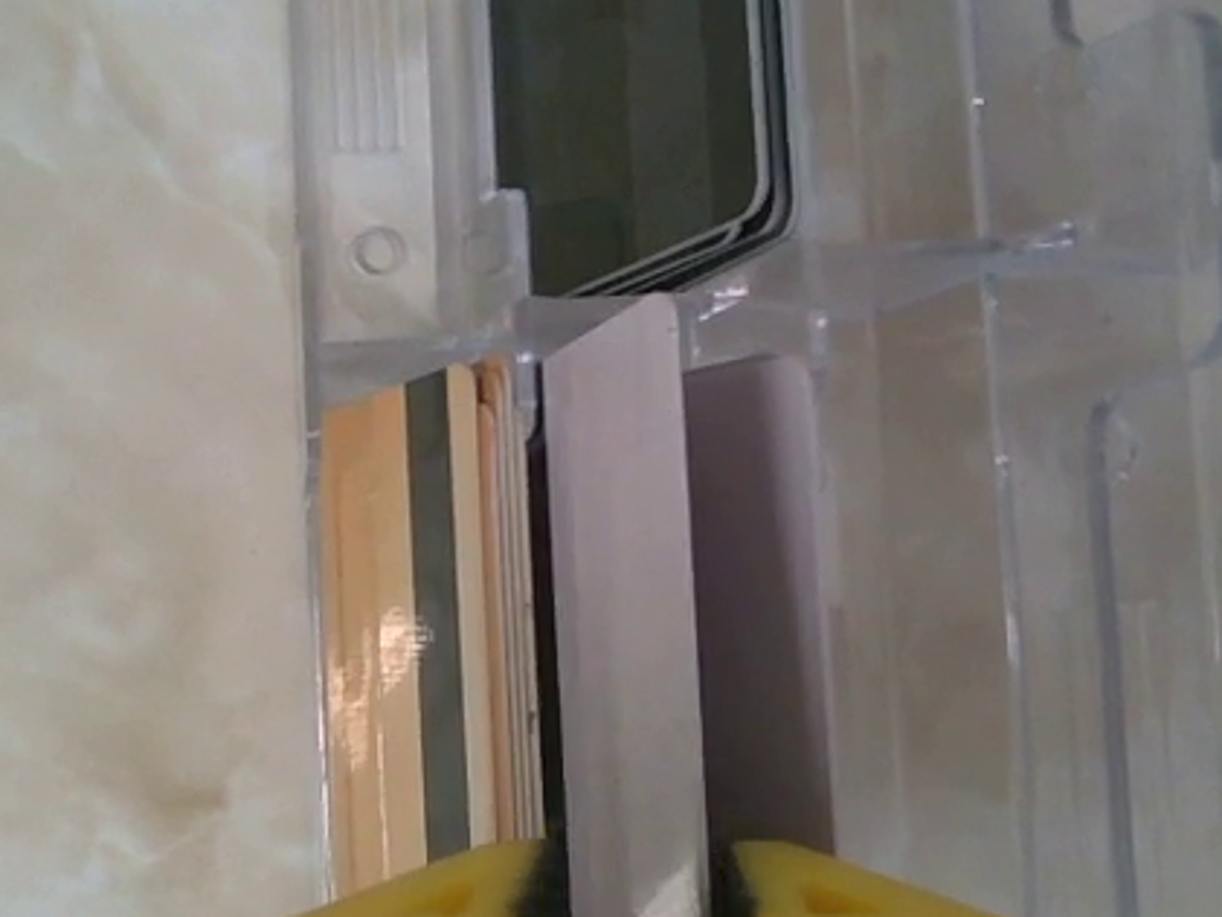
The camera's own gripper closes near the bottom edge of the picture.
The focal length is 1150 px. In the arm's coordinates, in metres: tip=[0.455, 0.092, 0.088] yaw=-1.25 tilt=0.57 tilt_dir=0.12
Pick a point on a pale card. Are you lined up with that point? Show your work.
Pale card: at (628, 721)
Spot straight below the gripper: (640, 899)
Error right in the image ≈ -0.002 m
Error up in the image ≈ 0.015 m
Image right, in the arm's axes = (cos(yaw), sin(yaw)) = (cos(-1.25), sin(-1.25)) = (0.315, -0.949)
Image up, in the arm's axes = (-sin(yaw), cos(yaw)) = (0.949, 0.315)
Move = error right × image right + error up × image up = -0.002 × (0.315, -0.949) + 0.015 × (0.949, 0.315) = (0.014, 0.007) m
New position = tip + move = (0.455, 0.092) + (0.014, 0.007) = (0.469, 0.099) m
Length of the move = √(0.014² + 0.007²) = 0.016 m
Lined up (within 0.02 m)? 0.016 < 0.02, so yes
